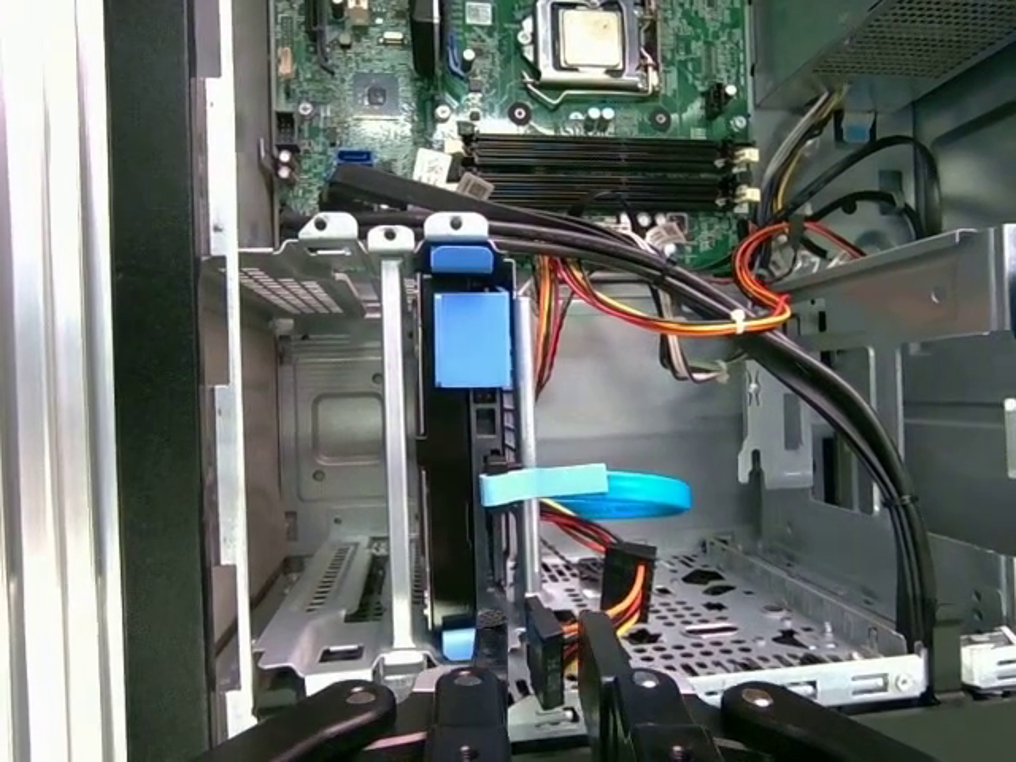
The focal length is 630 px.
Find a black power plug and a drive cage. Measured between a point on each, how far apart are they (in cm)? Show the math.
Black power plug: at (543, 643), depth ≈ 15.6 cm
Drive cage: at (397, 477), depth ≈ 17.4 cm
Offset across the image ≈ 5.5 cm
Depth offset = 17.4 - 15.6 = 1.8 cm
Straight-line distance = √(offset across the image² + depth offset²) = √(5.5² + 1.8²) = 5.8 cm
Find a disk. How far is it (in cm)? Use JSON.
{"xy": [472, 478], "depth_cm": 17.8}
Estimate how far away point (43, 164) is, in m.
0.306
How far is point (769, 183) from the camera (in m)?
0.333
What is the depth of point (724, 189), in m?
0.327
